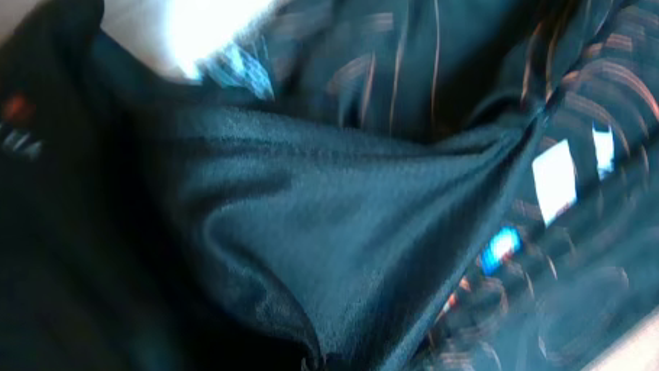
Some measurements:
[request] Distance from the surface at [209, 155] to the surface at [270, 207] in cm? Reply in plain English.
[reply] Approximately 2.3 centimeters.
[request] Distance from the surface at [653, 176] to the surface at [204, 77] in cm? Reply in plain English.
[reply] Approximately 22.3 centimeters.
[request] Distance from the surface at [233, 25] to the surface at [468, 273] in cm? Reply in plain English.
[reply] Approximately 14.2 centimeters.
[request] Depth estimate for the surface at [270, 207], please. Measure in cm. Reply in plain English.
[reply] Maybe 13.6 centimeters.
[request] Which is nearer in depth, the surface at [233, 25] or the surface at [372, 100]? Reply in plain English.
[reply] The surface at [233, 25] is in front.
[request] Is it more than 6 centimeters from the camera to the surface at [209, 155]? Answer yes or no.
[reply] yes
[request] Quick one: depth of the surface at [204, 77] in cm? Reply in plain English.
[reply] Approximately 14.1 centimeters.
